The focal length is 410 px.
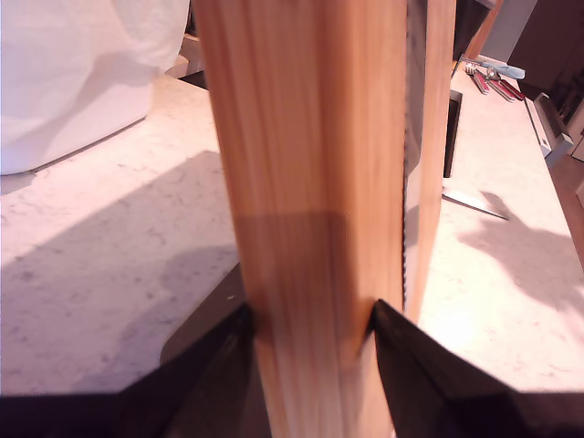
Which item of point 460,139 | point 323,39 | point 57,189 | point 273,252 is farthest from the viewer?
point 460,139

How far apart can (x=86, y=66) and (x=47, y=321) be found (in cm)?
18.8

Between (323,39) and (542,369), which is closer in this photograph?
(323,39)

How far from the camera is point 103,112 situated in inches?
13.74

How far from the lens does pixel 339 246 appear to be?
92 mm

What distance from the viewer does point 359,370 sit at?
111 mm

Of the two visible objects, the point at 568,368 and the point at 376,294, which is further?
the point at 568,368

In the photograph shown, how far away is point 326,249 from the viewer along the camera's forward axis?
0.092 meters

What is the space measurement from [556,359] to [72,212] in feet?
1.110

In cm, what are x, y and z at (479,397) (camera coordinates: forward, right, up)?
(6.6, 2.8, -2.7)

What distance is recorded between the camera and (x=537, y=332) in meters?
0.290

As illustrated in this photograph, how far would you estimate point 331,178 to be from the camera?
0.278 ft

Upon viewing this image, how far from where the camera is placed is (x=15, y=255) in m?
0.242

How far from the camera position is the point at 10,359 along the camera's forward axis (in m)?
0.193

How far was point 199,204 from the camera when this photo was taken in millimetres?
323

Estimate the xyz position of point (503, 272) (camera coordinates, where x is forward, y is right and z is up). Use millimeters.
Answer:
(341, 165, -37)

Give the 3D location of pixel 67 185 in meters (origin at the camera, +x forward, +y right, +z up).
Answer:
(0.306, -0.172, 0.031)

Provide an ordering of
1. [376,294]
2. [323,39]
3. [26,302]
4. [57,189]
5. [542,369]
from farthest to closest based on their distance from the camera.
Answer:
[57,189], [542,369], [26,302], [376,294], [323,39]

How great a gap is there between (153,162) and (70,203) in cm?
8.5

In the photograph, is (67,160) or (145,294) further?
(67,160)

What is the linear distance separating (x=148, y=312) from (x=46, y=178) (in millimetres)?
153

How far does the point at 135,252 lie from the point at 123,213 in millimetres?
43

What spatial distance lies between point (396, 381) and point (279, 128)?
6.8cm
